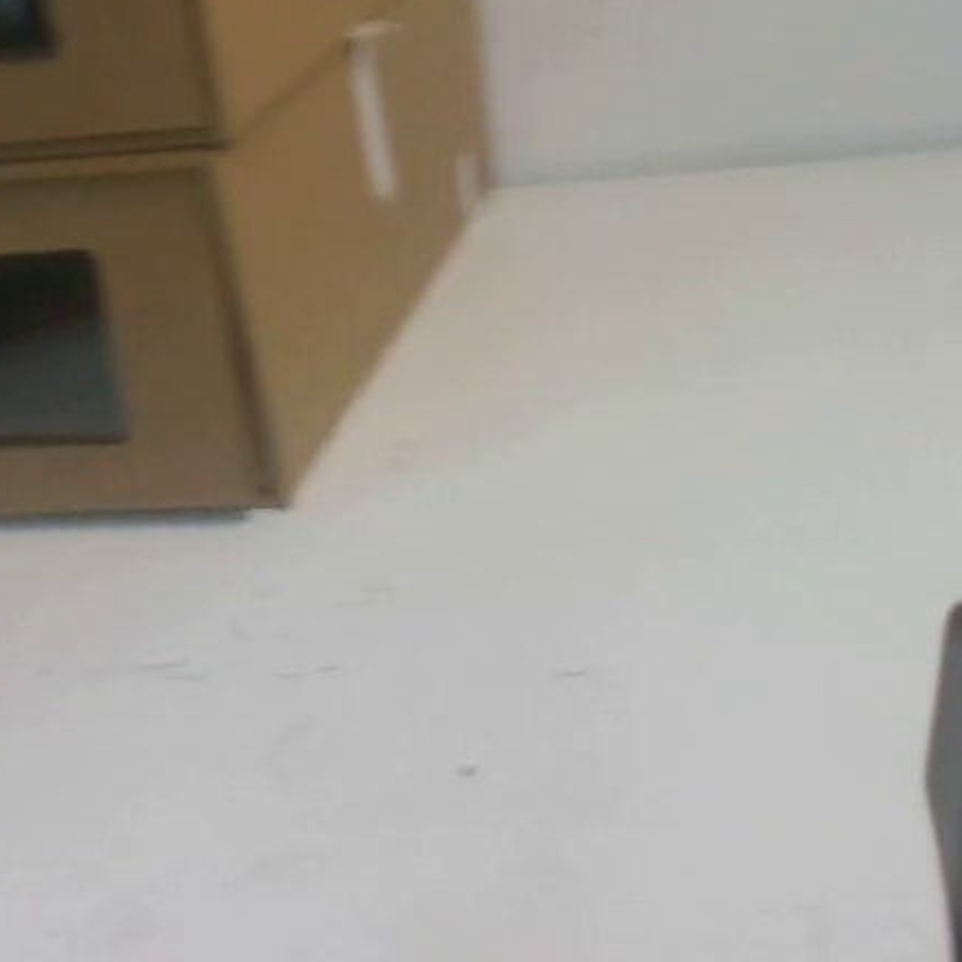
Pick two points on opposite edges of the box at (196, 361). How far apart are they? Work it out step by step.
True size ≈ 13.3 cm
Opposite edges: (120, 158), (251, 506)
Size in the image = √((251 − 120)² + (506 − 158)²) = 372 px
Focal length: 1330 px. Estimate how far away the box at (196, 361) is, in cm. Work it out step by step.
Distance from the camera = focal length × true size ÷ size in the image = 1330 × 13.3 ÷ 372 = 47.6 cm
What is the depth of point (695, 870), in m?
0.323
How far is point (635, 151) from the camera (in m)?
0.782
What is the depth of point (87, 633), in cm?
43.4
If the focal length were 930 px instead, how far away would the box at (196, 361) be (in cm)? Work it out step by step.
Distance from the camera = focal length × true size ÷ size in the image = 930 × 13.3 ÷ 372 = 33.2 cm
